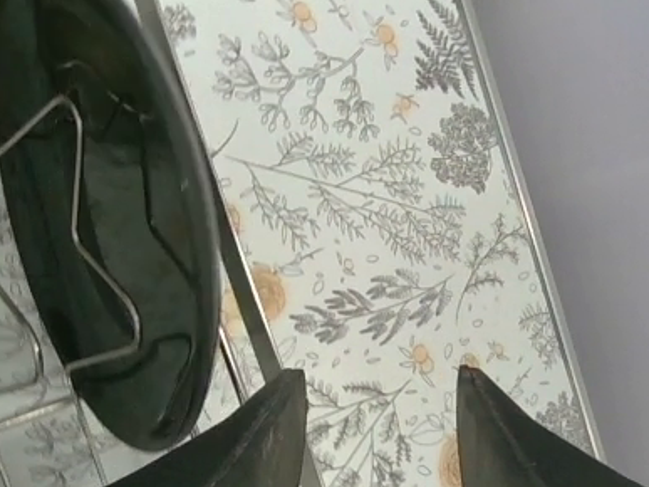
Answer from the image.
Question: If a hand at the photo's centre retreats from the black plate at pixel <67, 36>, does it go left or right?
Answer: right

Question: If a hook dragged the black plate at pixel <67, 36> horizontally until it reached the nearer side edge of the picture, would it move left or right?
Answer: left

